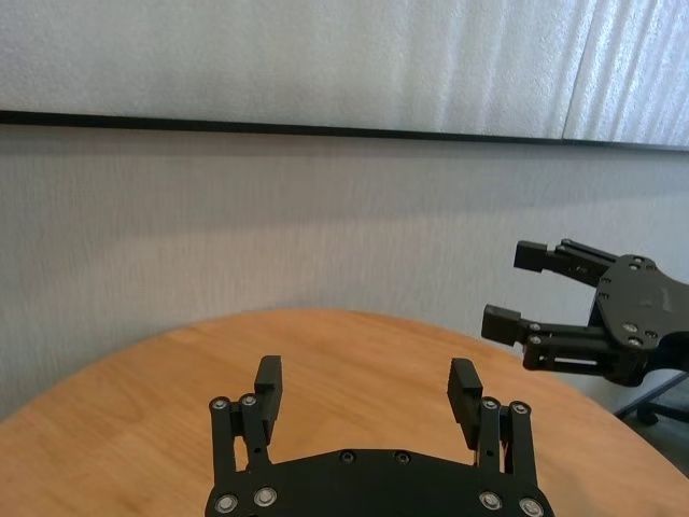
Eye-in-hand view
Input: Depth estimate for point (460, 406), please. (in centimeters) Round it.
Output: 16 cm or so.
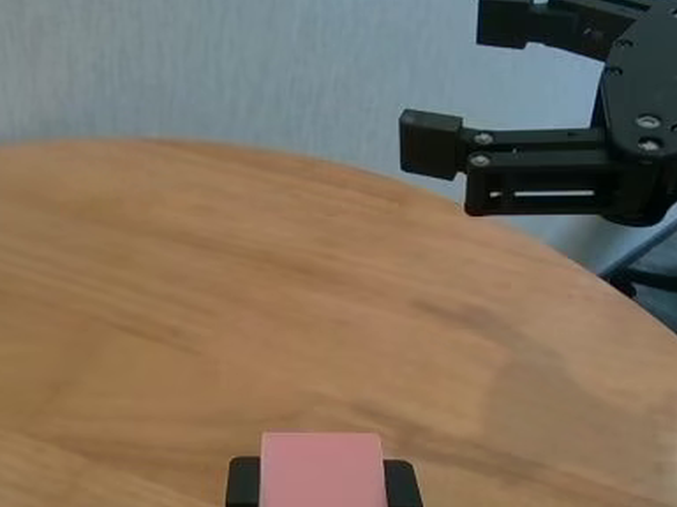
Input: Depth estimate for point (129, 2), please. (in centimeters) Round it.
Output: 51 cm or so.
